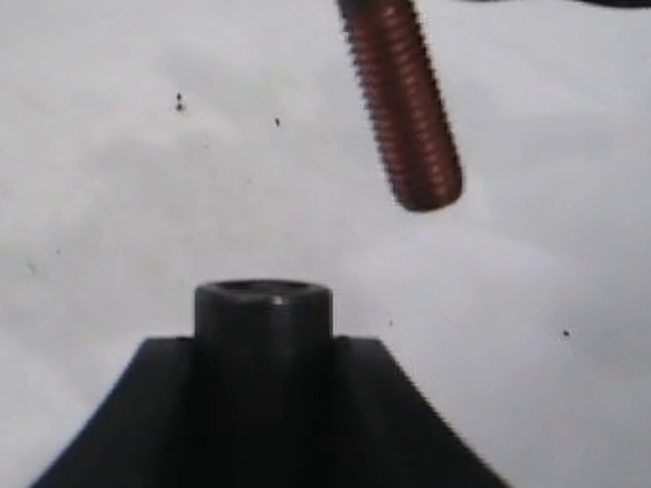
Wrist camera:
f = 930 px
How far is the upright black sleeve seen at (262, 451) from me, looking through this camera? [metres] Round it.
Approx. 0.11 m.
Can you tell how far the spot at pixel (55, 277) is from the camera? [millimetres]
Approx. 294 mm.
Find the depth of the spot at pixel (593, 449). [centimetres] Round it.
Approx. 31 cm.
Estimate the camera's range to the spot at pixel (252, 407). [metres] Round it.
Approx. 0.11 m.
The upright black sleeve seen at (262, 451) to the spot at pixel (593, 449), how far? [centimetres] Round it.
Approx. 23 cm.
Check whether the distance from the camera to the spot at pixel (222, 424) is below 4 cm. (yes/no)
No.
